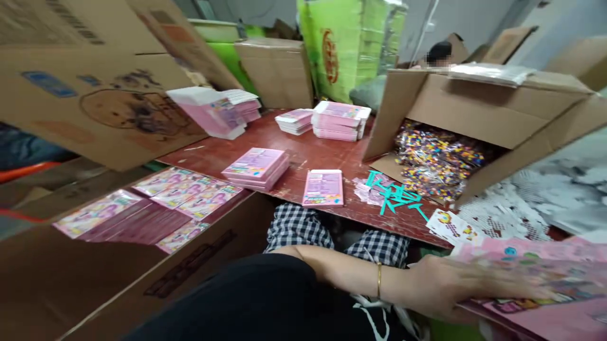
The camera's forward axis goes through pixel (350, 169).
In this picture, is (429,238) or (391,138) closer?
(429,238)

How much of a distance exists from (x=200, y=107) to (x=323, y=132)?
1.681ft

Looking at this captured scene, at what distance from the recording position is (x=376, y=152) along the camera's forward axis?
2.122 feet

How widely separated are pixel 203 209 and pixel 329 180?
46.7cm

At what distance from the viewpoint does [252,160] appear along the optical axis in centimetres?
52.4

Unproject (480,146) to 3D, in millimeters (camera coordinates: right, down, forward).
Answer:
(464, -109, 539)

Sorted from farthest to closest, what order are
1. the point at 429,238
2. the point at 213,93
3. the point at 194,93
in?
the point at 213,93
the point at 194,93
the point at 429,238

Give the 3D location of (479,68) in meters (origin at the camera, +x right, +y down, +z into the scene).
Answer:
(0.312, -0.323, 0.366)

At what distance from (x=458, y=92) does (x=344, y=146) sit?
0.515 m

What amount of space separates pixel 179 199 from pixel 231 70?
1102 millimetres

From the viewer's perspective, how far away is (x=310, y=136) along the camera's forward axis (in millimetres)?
871

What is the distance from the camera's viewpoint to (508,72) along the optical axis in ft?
1.130

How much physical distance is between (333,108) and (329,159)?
34.8 cm

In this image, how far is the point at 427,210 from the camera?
0.532 m

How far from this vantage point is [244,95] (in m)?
0.821

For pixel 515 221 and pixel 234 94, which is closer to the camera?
pixel 515 221

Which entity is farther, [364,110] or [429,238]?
[364,110]

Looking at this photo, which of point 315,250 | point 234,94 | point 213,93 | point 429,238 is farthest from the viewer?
point 234,94

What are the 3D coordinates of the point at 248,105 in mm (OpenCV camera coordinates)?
(-589, -488, 868)

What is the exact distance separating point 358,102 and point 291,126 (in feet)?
1.794

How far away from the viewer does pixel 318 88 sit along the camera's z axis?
3.921 ft

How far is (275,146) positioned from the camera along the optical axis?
0.781m

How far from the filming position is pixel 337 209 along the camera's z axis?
1.677ft
